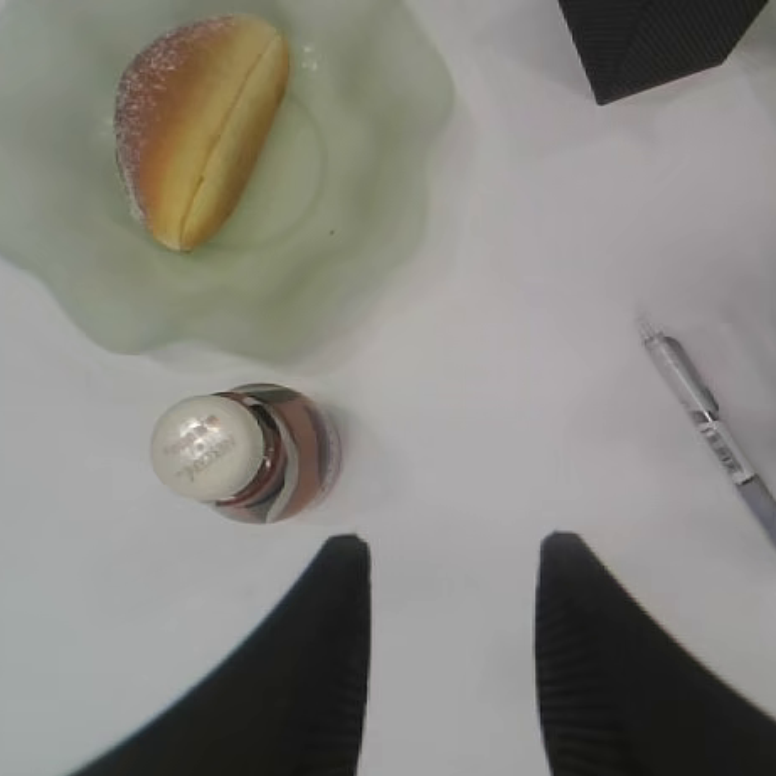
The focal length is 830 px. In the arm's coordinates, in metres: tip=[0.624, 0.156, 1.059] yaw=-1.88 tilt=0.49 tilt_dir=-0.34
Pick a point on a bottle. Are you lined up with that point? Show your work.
Bottle: pixel (251, 450)
Going straight down, the gripper lands at: (433, 509)
Gap right in the image ≈ -0.057 m
Gap up in the image ≈ 0.025 m
Image right, in the arm's axes = (cos(yaw), sin(yaw)) = (cos(-1.88), sin(-1.88)) = (-0.304, -0.953)
Image up, in the arm's axes = (-sin(yaw), cos(yaw)) = (0.953, -0.304)
Move = gap right * image right + gap up * image up = -0.057 * (-0.304, -0.953) + 0.025 * (0.953, -0.304) = (0.041, 0.047) m
New position = tip + move = (0.624, 0.156) + (0.041, 0.047) = (0.665, 0.203) m
Length of the move = sqrt(0.041^2 + 0.047^2) = 0.062 m
Lined up (within 0.02 m)? 0.062 >= 0.02, so no
